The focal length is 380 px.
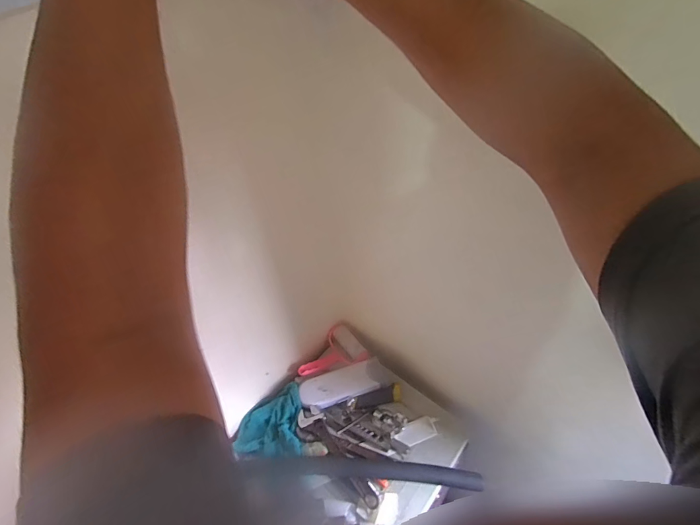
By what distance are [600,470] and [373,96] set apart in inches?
30.93

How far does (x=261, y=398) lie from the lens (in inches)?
35.37

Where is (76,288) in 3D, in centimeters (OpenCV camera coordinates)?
(-13.8, 1.3, 18.7)

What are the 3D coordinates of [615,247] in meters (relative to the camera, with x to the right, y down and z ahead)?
(0.159, -0.009, 0.230)

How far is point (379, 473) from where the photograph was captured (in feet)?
2.546

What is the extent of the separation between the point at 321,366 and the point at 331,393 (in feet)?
0.230

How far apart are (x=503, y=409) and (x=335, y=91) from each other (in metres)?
0.739

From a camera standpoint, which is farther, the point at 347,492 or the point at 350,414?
the point at 350,414

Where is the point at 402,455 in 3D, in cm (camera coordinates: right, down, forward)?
(11.0, 40.6, 80.3)

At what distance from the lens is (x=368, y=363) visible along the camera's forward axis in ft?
3.040

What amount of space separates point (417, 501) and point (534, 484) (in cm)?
24.6

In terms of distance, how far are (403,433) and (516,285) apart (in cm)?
39.6

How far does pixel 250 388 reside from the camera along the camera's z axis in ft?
2.845

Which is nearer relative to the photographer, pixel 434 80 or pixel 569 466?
pixel 434 80

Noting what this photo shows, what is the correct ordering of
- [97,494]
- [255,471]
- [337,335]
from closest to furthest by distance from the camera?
[97,494] → [255,471] → [337,335]

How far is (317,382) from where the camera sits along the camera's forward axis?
0.904 meters

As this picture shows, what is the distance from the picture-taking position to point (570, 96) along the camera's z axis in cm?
24.7

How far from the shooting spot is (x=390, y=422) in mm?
834

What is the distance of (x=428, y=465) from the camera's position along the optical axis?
2.609 feet

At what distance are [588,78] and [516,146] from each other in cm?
6.4

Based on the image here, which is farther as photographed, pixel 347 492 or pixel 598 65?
pixel 347 492

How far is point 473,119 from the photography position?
0.313 m

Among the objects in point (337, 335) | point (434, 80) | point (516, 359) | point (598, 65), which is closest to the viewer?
point (598, 65)
